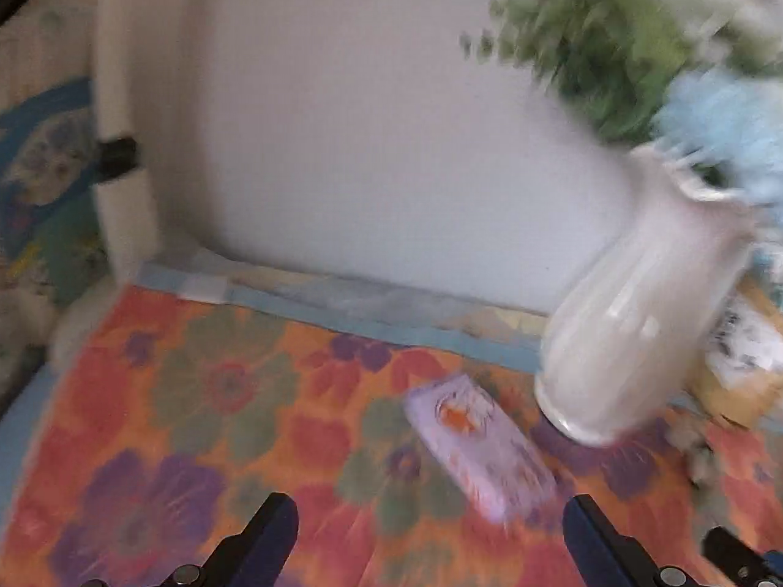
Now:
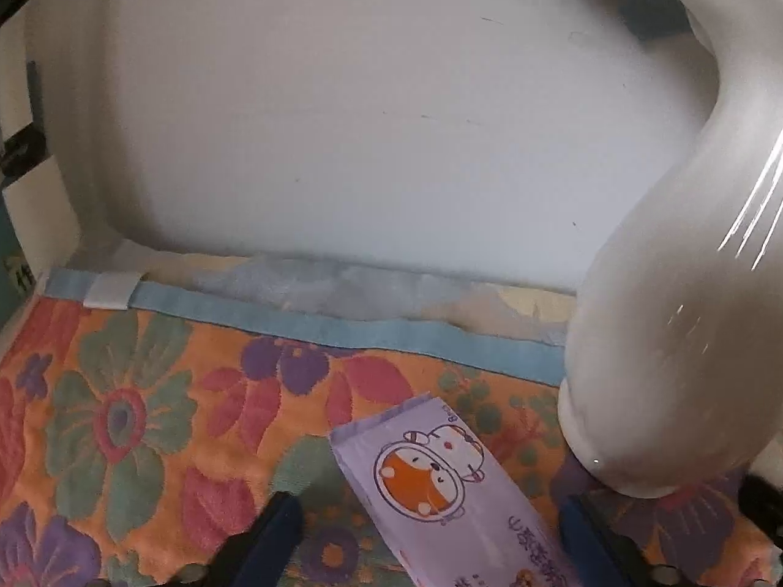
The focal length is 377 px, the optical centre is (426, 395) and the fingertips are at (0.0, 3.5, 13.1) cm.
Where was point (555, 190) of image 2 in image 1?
[535, 243]
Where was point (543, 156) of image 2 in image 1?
[529, 219]
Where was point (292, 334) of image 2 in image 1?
[361, 333]
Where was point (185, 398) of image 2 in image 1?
[288, 371]
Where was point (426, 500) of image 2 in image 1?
[466, 426]
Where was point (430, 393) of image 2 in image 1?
[461, 372]
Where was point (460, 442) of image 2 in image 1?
[480, 399]
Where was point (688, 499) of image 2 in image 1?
[621, 447]
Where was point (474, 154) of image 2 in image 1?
[484, 216]
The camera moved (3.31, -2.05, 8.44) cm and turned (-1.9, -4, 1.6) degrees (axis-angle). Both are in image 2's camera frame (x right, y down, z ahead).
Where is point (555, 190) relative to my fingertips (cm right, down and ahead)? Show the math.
In image 1: (535, 243)
Lens distortion: too large to triangulate
Depth by eye ≈ 16.4 cm
Right of the camera ≈ 6.6 cm
Down from the camera ≈ -10.5 cm
Offset = (right, down, depth) - fingertips = (6.6, -10.5, 16.4) - (0.0, 3.5, 13.1) = (6.6, -14.0, 3.3) cm
Would the fingertips close on that exact spot? no
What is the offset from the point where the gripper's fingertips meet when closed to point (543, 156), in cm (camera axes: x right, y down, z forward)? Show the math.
In image 1: (529, 219)
Lens distortion: too large to triangulate
Depth by eye ≈ 15.2 cm
Right of the camera ≈ 5.8 cm
Down from the camera ≈ -11.8 cm
Offset = (right, down, depth) - fingertips = (5.8, -11.8, 15.2) - (0.0, 3.5, 13.1) = (5.8, -15.3, 2.1) cm
Would the fingertips close on that exact spot? no
